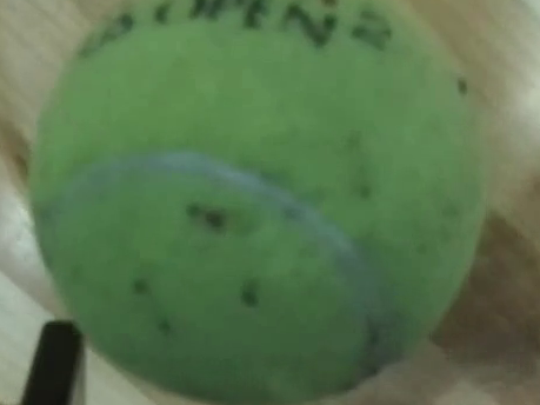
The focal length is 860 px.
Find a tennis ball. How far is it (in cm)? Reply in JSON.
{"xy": [258, 192], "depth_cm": 9.3}
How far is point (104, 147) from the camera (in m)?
0.100
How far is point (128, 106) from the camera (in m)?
0.099
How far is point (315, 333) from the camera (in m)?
0.101
